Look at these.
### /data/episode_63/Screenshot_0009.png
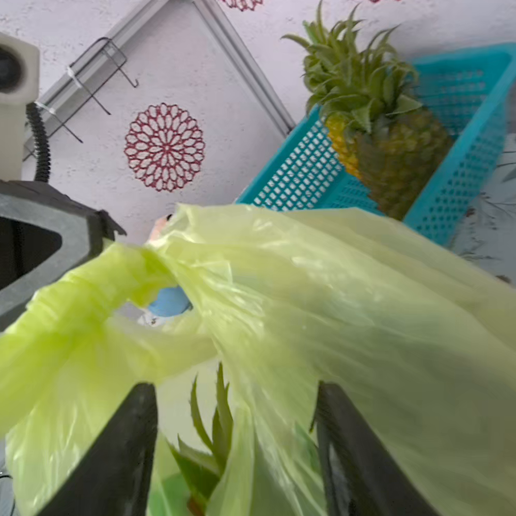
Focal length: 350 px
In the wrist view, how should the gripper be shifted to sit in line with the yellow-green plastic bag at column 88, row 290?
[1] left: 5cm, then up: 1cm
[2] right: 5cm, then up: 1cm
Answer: [1]
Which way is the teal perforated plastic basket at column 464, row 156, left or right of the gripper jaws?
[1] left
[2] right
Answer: [2]
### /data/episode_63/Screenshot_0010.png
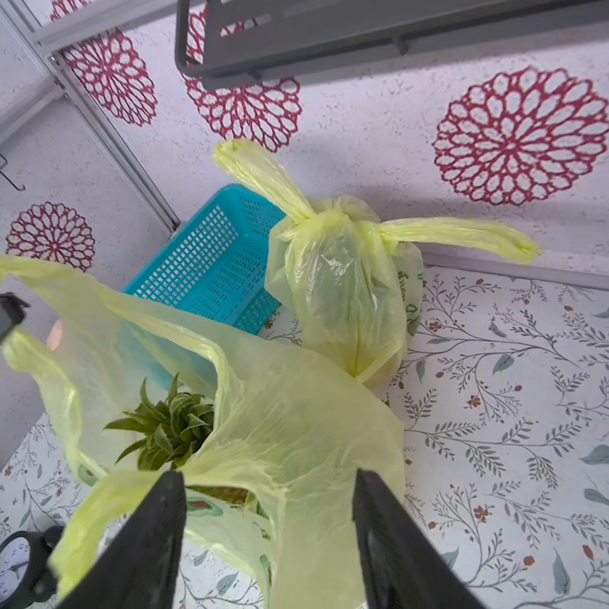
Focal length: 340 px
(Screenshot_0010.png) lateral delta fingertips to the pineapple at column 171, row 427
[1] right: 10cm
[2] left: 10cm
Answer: [2]
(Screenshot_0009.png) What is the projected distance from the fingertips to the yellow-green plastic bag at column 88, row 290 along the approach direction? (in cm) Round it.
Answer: 3cm
